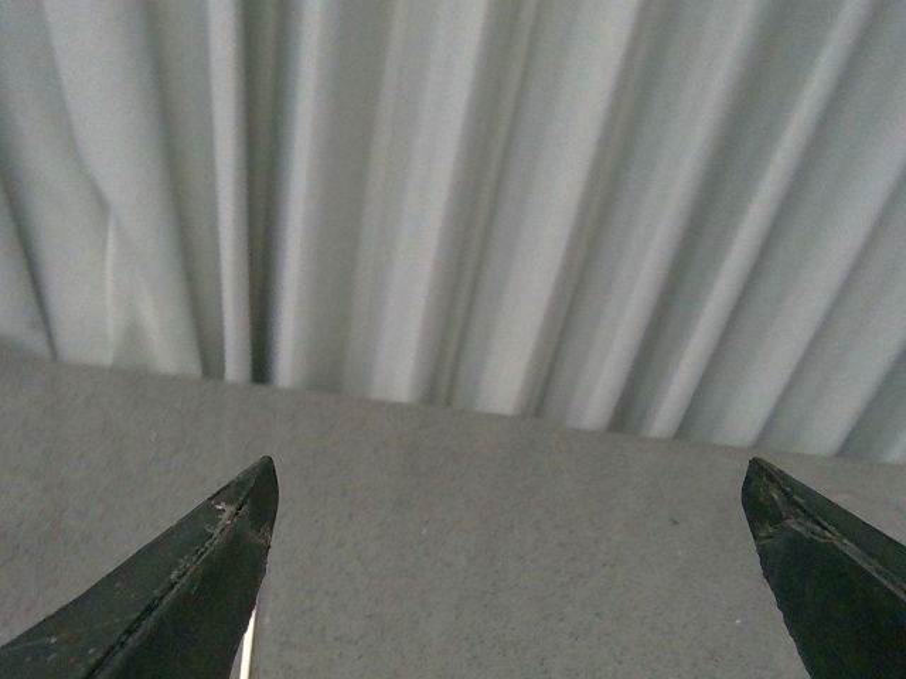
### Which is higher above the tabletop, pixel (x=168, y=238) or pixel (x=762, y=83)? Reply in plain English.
It's pixel (x=762, y=83).

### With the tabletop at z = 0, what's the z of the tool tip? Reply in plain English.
The tips are 12.1 inches up.

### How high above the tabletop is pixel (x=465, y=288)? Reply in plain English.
It's 5.5 inches up.

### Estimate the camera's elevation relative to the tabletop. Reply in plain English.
The camera is at 14.6 inches.

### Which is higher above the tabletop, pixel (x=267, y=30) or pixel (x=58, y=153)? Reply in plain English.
It's pixel (x=267, y=30).

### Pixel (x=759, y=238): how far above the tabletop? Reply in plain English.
It's 10.7 inches up.

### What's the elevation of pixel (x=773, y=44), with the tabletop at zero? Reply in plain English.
Its height is 17.7 inches.

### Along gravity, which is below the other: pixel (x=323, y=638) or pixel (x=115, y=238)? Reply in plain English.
Pixel (x=323, y=638) is lower.

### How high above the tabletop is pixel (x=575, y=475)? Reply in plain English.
It's 0.0 inches up.

